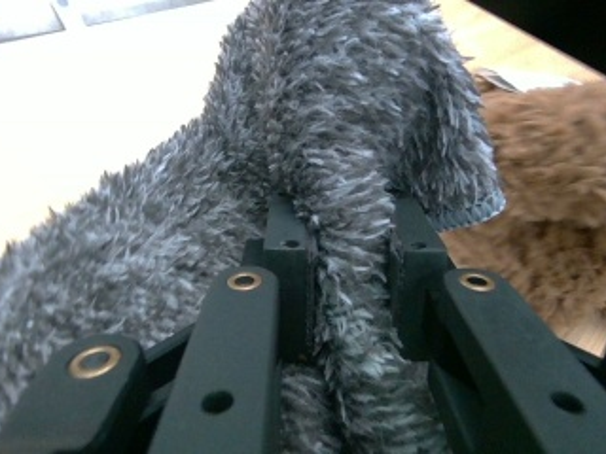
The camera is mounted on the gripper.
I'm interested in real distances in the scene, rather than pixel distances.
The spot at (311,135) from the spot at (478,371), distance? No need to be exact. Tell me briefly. I'd say 2 inches.
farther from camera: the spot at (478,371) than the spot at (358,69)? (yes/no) no
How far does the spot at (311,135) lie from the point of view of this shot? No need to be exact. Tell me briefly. 4 inches.
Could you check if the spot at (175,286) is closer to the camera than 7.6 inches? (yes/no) yes
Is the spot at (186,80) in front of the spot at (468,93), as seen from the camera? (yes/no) no
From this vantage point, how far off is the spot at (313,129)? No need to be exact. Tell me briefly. The camera is 4 inches from the spot at (313,129).
